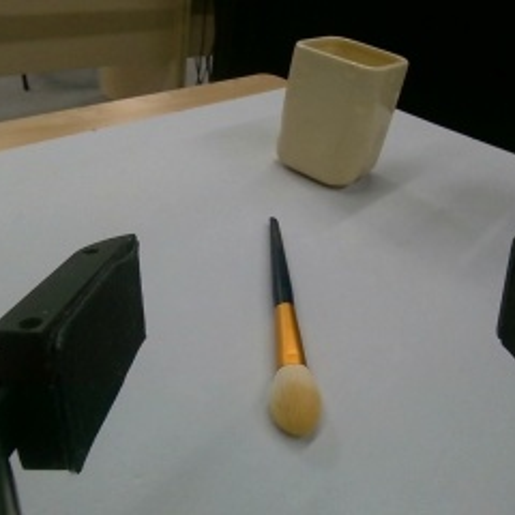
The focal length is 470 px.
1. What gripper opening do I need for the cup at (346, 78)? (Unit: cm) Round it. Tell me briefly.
Around 9 cm, I'd say.
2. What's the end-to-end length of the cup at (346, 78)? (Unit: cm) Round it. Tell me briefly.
It comes to about 13 cm.
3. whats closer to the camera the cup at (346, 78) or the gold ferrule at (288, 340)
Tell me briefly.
The nearer one is the gold ferrule.
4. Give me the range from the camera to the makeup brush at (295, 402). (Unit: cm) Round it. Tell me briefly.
Roughly 22 cm from the viewpoint.
